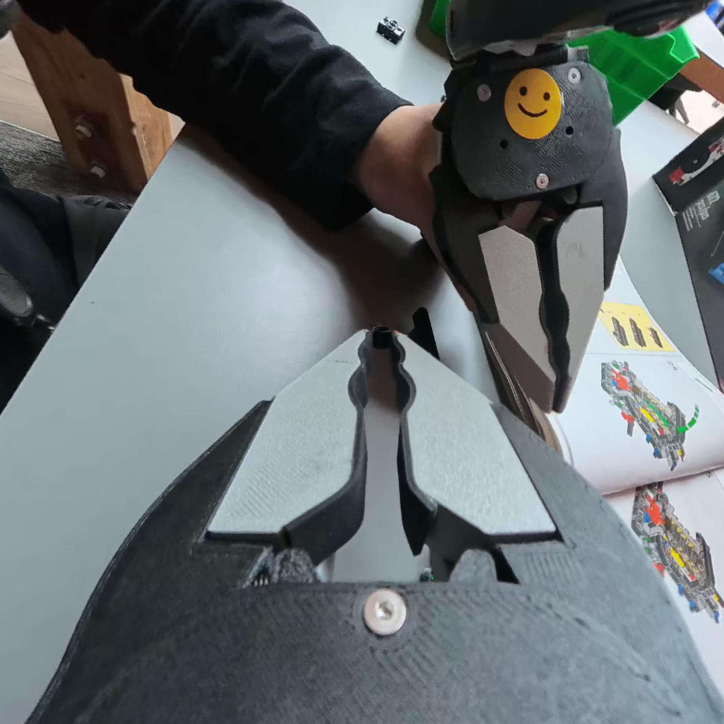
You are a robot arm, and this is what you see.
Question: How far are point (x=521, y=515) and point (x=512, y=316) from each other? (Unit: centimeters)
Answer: They're about 11.8 centimeters apart.

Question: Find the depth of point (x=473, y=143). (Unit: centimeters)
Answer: Close to 14.5 centimeters.

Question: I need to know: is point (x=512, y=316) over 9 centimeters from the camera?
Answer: Yes

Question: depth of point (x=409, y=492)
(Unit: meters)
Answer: 0.073 meters or so.

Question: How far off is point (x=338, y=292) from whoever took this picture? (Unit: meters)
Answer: Looks like 0.224 meters.

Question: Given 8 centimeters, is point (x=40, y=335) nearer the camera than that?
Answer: No

